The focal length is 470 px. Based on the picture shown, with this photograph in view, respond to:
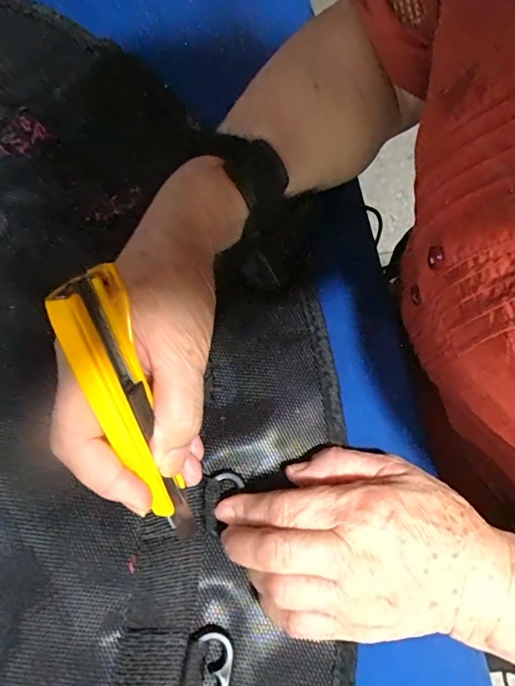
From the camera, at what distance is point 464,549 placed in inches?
9.57

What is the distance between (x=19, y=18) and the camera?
39.9cm

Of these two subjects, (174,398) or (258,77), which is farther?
(258,77)

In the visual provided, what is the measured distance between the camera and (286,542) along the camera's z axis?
9.09 inches

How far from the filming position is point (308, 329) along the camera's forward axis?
0.320m

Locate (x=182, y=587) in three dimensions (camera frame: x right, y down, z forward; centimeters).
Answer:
(-4.3, 14.0, 26.8)

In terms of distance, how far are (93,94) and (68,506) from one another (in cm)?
35.8

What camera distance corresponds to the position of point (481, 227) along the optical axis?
21.8 cm

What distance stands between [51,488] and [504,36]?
329mm

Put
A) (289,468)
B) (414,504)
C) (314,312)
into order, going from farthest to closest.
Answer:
1. (314,312)
2. (289,468)
3. (414,504)

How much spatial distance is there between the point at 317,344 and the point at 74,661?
230 mm

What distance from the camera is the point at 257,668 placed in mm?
260

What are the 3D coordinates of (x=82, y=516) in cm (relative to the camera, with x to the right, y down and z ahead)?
(-10.2, 10.1, 27.2)

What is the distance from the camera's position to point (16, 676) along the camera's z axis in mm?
250

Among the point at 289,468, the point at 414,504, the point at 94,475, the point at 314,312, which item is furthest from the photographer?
the point at 314,312

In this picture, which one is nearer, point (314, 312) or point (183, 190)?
point (183, 190)

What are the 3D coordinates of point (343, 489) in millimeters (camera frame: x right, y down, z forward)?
(46, 78, 249)

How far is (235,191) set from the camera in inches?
10.59

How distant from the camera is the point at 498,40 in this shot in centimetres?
21.1

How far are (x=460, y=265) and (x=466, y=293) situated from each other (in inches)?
0.57

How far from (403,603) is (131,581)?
0.148 metres

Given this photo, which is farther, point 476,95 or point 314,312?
point 314,312

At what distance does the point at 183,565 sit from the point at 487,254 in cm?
23.3
